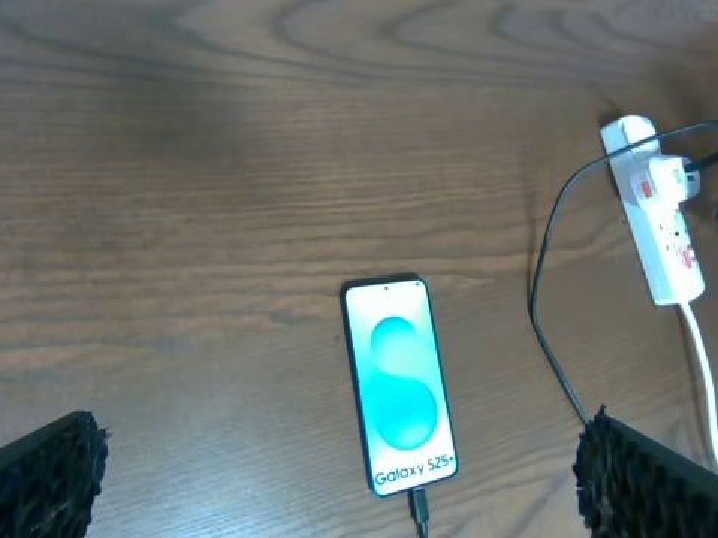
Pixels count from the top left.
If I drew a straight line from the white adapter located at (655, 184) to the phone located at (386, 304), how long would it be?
12.1 inches

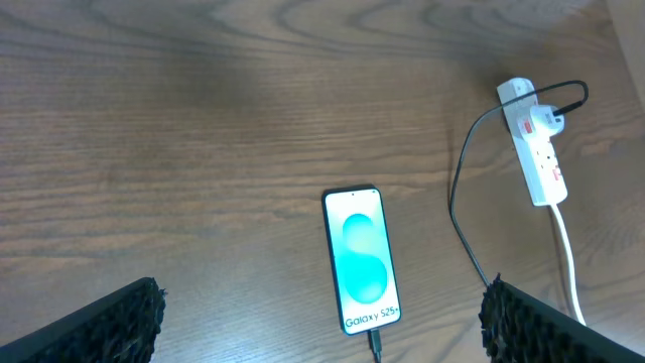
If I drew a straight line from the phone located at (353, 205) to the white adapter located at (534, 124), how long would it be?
12.1 inches

